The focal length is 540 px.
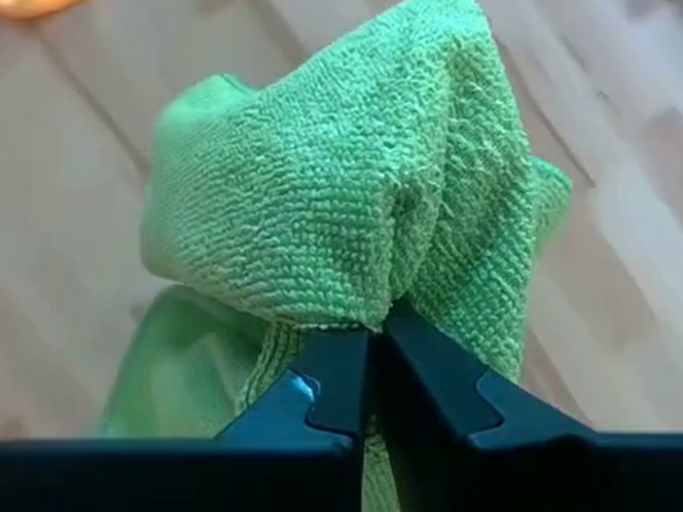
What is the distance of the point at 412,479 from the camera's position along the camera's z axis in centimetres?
8.0

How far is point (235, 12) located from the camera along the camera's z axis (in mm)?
315

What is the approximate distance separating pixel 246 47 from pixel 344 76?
229mm

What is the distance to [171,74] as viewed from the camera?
31.4 cm

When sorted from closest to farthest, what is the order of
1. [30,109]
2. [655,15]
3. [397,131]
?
[397,131]
[30,109]
[655,15]

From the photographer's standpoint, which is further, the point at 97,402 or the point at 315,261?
the point at 97,402

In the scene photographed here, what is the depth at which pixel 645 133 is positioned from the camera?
34.6cm

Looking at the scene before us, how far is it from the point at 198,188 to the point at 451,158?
5.7 centimetres

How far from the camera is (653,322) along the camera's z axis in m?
0.355

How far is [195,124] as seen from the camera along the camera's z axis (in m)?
0.135

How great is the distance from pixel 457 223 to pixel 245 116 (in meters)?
0.053

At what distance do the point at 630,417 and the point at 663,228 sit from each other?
4.87 inches

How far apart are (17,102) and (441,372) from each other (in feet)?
1.061

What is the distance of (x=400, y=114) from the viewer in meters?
0.103

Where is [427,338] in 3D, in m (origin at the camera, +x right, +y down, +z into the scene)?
(0.013, 0.013, 0.086)

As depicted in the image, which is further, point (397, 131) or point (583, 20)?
point (583, 20)

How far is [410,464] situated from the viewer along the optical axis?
81 millimetres

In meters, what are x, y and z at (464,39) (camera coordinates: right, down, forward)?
(0.025, -0.044, 0.110)

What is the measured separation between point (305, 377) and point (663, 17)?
1.244 feet

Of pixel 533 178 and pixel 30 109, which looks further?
pixel 30 109

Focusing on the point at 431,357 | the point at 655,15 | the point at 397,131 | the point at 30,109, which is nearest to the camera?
the point at 431,357

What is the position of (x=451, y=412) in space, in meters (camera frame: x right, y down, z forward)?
(0.013, 0.018, 0.065)

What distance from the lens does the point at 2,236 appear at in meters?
0.310
